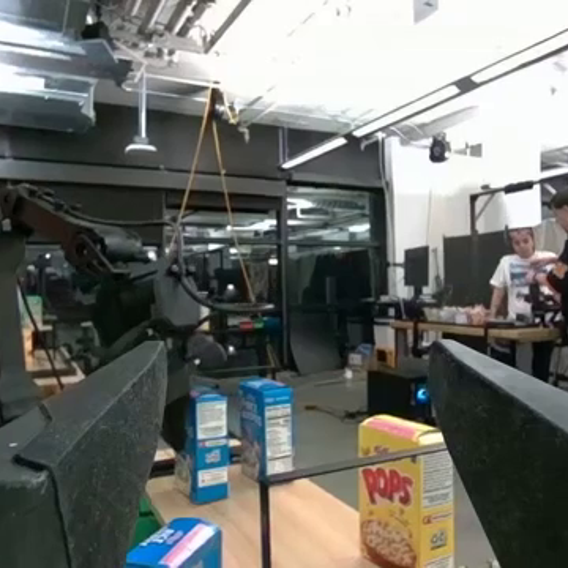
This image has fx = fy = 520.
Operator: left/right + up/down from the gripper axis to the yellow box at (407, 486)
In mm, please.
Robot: Right: 111 mm and down: 258 mm.
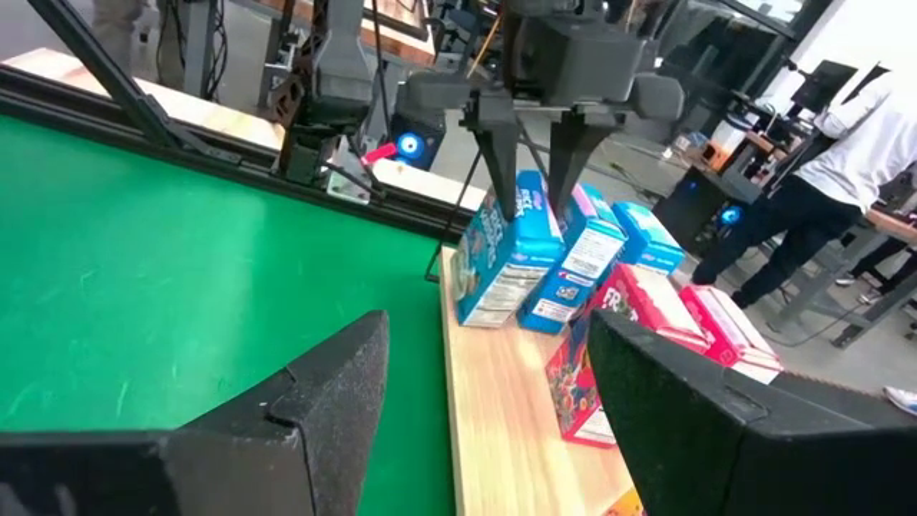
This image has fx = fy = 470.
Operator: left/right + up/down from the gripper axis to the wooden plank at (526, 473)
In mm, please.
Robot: Right: 36 mm and down: 191 mm.
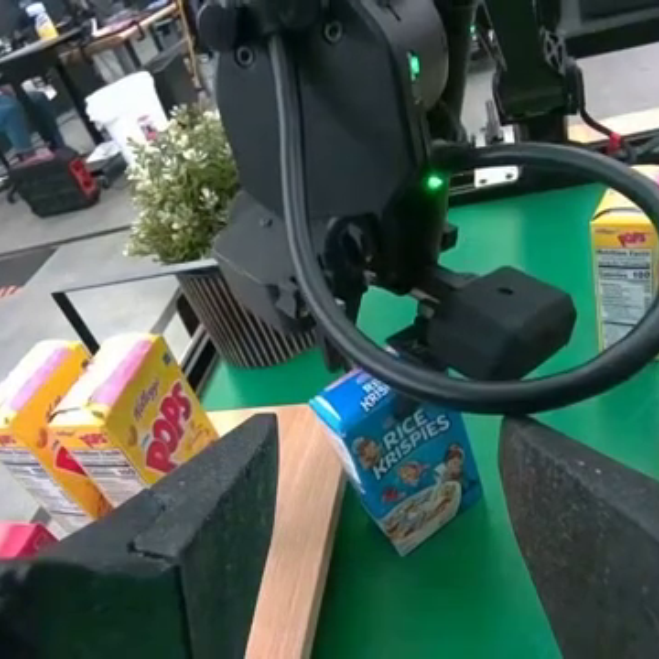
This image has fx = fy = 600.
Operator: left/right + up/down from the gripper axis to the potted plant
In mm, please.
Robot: Left: 136 mm and up: 15 mm.
